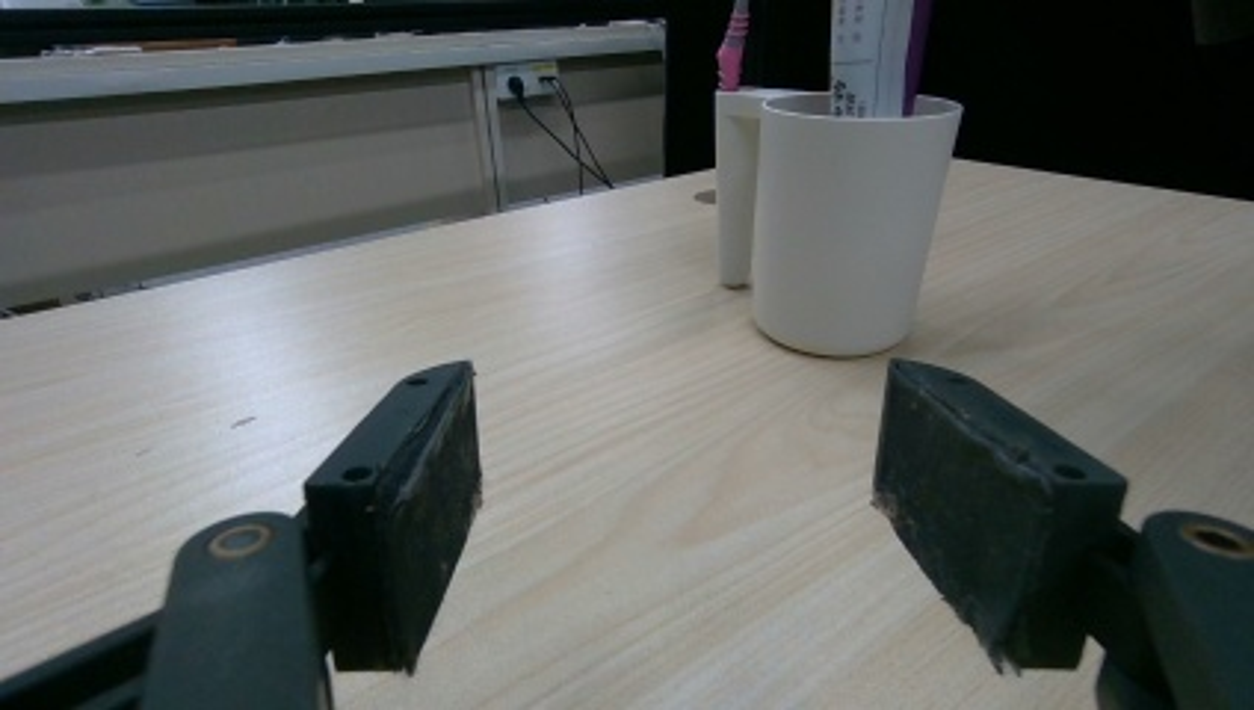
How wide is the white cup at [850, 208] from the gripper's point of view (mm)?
70 mm

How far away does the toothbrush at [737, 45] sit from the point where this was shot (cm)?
29 cm

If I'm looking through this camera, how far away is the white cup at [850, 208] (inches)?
9 in

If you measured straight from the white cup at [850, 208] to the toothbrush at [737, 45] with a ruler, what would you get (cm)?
11 cm

